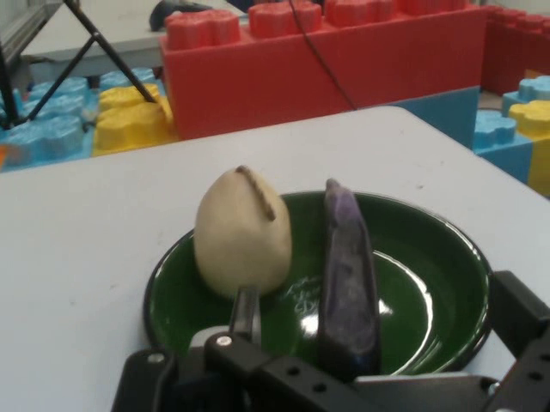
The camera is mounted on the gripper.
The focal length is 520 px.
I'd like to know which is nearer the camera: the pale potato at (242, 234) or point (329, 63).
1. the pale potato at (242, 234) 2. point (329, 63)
1. the pale potato at (242, 234)
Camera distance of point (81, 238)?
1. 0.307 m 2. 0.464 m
2. 0.464 m
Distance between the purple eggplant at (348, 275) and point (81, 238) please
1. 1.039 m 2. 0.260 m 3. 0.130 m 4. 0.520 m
2. 0.260 m
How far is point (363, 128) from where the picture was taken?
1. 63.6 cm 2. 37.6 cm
1. 63.6 cm
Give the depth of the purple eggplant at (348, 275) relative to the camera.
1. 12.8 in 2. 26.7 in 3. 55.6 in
1. 12.8 in
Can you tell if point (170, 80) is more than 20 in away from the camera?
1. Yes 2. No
1. Yes
